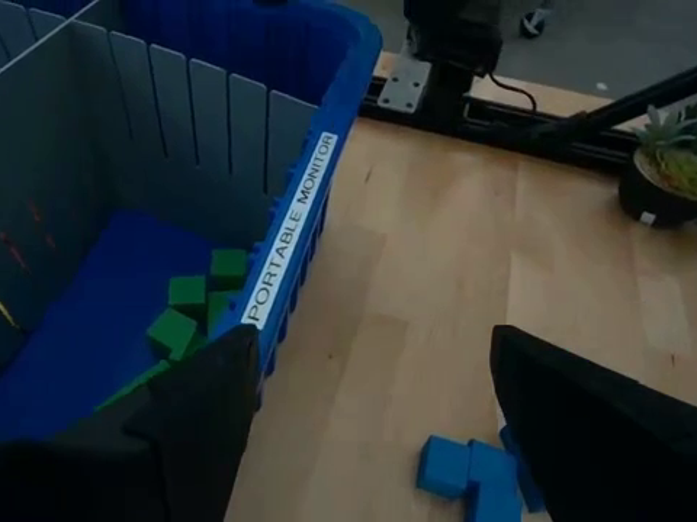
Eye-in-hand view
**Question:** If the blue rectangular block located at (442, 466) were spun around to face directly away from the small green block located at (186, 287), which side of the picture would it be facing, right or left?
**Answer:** right

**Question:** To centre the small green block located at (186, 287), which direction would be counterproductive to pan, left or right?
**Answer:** right

